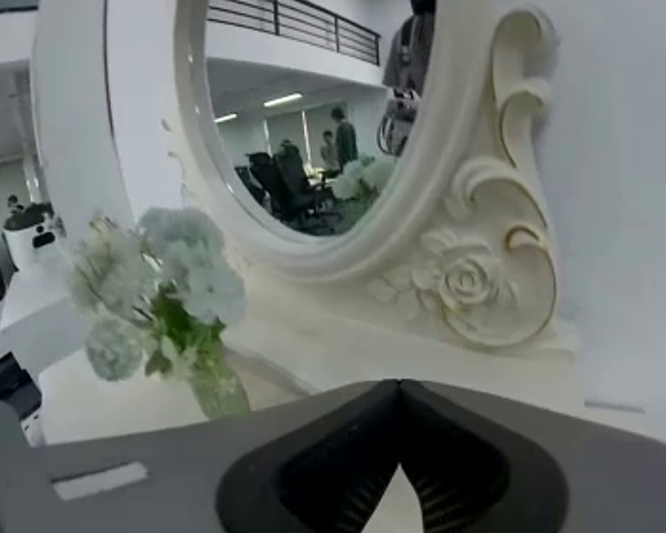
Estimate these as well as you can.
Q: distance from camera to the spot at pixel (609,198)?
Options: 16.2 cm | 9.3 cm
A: 16.2 cm
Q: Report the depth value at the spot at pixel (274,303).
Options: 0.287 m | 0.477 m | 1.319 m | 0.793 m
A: 0.477 m
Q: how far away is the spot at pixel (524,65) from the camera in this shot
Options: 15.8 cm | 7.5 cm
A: 15.8 cm
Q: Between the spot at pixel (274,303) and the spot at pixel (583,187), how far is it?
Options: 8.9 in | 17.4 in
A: 17.4 in
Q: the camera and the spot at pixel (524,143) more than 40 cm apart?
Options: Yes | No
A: No
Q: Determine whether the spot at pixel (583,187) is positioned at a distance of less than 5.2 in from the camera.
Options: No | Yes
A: No
